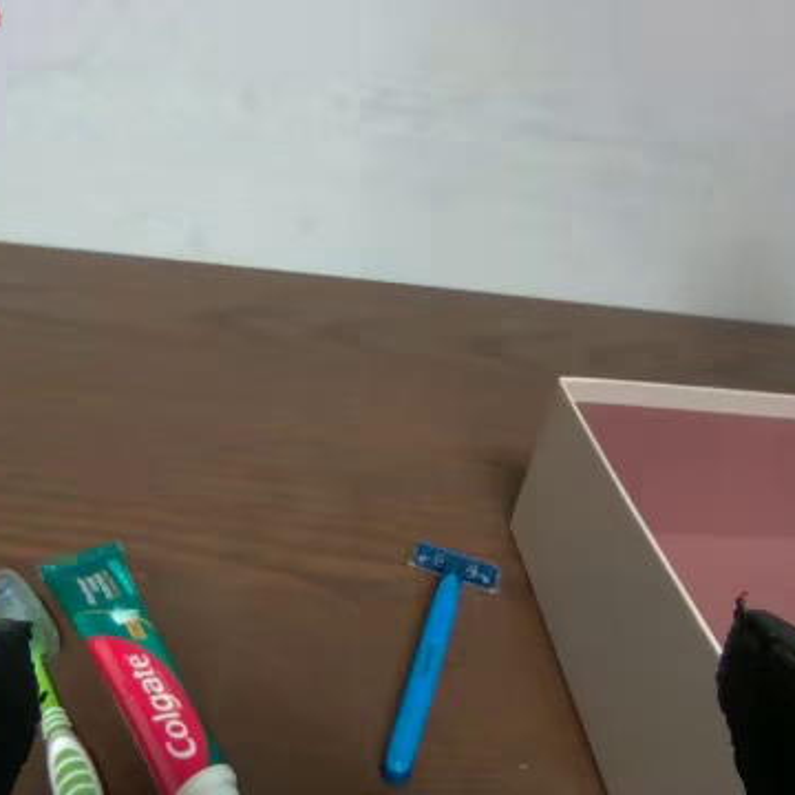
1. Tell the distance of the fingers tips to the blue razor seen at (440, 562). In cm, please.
24.6cm.
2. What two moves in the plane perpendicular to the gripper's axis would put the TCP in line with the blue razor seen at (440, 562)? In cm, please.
3.5cm to the right, 14.4cm down.
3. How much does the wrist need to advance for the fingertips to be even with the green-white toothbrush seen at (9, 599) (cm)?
13.0cm.
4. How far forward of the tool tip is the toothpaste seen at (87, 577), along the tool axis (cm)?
15.8cm.
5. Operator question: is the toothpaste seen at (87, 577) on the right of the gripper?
No.
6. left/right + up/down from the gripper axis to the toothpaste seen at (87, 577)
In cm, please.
11.3cm to the left, 12.1cm down.
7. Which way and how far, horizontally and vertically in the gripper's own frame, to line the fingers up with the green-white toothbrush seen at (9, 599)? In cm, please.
12.9cm to the left, 10.8cm down.
